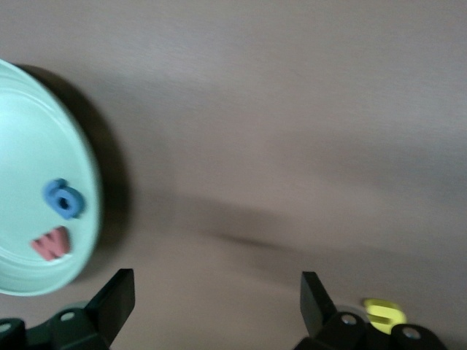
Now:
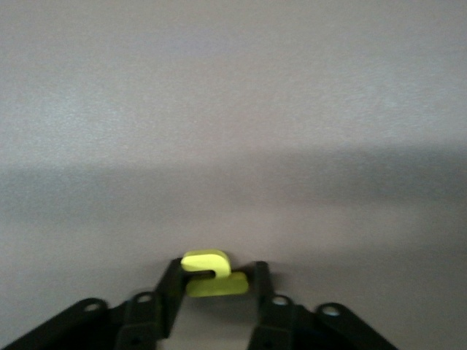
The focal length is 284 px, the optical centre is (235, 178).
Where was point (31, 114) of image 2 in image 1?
[293, 174]
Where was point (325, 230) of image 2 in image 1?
out of view
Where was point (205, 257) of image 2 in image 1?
[389, 309]
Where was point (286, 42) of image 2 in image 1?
out of view
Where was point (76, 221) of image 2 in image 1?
[298, 254]
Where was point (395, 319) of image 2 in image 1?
out of view
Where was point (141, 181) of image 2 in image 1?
[358, 244]
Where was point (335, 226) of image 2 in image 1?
out of view
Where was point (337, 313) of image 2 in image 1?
on the gripper
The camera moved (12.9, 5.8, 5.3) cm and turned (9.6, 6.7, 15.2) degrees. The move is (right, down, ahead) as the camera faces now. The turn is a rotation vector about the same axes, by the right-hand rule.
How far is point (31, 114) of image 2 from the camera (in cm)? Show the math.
Match in image 1: (293, 174)
Lens distortion: small
With the camera's turn undone = (293, 174) rotated by (-9.6, -6.7, -15.2) degrees = (263, 210)
Shift in x = 263 - 31 = 232 px
Pixels from centre = 263 - 235 = 28 px
Depth = (focal length · move right - pixels from centre · move ahead) / shift = (284 · 12.9 - 28 · 5.3) / 232 = (3663.6 - 148.4) / 232 = 3515.2 / 232 = 15.2 cm
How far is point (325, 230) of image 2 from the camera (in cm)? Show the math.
Match in image 1: out of view, so can't triangulate
Depth by eye ≈ 15.0 cm
